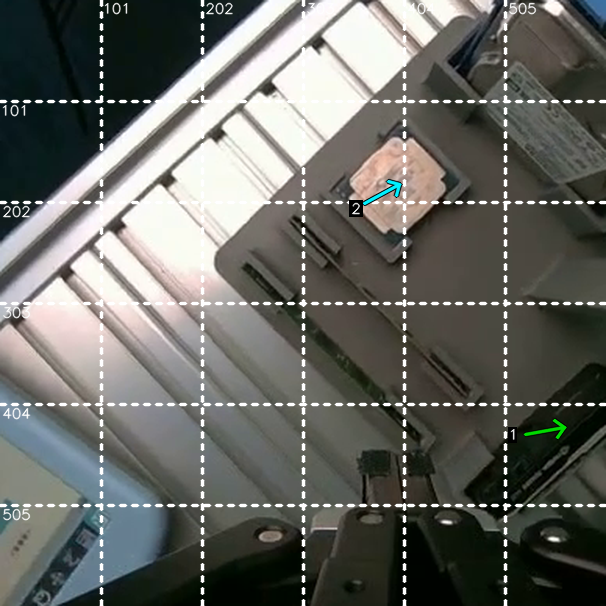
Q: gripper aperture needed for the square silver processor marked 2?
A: 4.9 centimeters
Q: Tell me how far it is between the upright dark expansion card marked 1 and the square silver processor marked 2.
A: 15.1 centimeters
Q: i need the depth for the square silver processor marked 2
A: 34.1 centimeters
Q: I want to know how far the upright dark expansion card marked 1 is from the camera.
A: 29.2 centimeters
